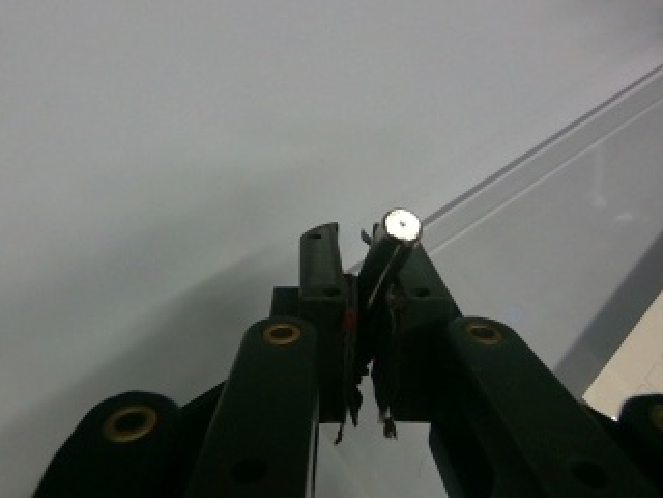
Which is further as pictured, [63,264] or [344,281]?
[63,264]

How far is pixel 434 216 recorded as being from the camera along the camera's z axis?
164 millimetres

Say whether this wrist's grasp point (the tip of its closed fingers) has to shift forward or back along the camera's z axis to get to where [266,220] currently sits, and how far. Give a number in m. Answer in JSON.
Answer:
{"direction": "forward", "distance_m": 0.034}

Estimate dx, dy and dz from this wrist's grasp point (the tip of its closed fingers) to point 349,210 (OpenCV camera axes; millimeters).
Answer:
(1, -21, 44)

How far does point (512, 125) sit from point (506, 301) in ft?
0.284

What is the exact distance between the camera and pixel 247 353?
6.7 centimetres

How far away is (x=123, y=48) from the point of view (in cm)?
17.0

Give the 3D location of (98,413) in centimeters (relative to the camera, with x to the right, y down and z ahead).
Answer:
(-3.0, 2.1, 5.6)

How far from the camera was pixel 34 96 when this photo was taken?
151 millimetres

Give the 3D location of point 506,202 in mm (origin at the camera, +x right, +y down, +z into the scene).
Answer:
(67, -18, 175)

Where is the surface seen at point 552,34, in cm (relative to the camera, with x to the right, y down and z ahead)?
(11.6, -11.4, 24.1)

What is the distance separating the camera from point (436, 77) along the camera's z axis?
203 millimetres

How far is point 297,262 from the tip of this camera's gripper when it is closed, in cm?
3.4

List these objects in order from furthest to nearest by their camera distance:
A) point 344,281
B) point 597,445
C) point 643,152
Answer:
point 643,152, point 344,281, point 597,445

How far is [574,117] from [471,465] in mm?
197

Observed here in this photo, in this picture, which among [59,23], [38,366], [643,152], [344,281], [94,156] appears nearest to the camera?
[344,281]

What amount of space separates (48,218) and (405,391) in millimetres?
117

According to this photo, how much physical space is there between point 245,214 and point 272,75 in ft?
0.222

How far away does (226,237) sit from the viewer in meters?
0.142

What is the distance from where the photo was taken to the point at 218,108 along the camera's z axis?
166 mm

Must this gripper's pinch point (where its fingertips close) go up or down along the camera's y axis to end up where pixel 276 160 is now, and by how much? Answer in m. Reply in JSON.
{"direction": "up", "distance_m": 0.039}

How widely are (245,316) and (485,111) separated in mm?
140

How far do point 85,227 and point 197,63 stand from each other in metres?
0.082

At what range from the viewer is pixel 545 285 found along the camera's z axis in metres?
0.161

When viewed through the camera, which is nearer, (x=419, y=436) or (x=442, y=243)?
(x=419, y=436)

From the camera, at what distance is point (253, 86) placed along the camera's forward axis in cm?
17.6

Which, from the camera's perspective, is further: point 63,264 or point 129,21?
point 129,21
